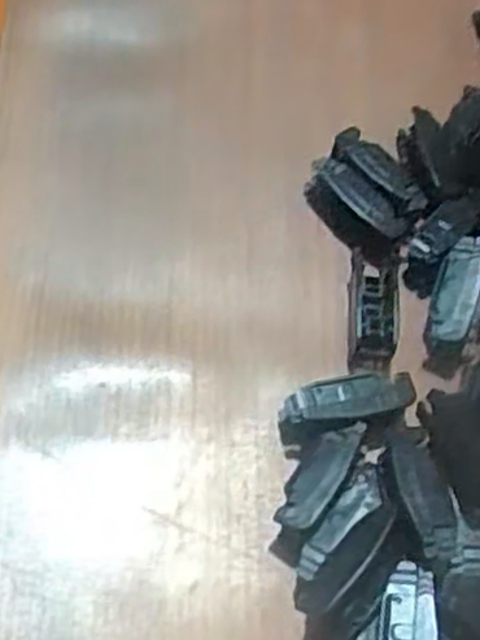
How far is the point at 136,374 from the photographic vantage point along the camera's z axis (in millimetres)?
343

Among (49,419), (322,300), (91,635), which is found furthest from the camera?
(322,300)

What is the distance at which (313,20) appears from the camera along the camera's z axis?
1.551 ft

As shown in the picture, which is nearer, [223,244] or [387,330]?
[387,330]

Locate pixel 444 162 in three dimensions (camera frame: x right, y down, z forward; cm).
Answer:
(8.9, -6.8, 40.6)

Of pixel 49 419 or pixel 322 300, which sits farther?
pixel 322 300

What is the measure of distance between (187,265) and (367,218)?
78 mm

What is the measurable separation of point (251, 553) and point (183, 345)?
3.42 inches

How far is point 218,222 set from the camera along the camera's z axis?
0.395m

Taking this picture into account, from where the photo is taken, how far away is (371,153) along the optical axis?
1.314 ft

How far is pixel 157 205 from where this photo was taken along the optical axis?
15.60 inches

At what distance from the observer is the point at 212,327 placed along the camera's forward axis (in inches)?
14.19

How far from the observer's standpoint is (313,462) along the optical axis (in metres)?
0.317

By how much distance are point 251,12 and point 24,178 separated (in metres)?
0.160

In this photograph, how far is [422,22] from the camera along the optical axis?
471 millimetres

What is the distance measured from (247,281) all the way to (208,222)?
0.034 m

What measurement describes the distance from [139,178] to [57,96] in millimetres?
57

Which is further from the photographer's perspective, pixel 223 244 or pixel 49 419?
pixel 223 244

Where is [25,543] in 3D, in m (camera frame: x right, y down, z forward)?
(-0.073, 0.076, 0.303)

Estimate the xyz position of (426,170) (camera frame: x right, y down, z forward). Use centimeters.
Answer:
(8.1, -6.4, 40.5)

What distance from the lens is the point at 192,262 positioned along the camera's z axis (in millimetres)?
379

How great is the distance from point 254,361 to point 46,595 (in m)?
0.119

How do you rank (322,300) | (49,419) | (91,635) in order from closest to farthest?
(91,635) < (49,419) < (322,300)
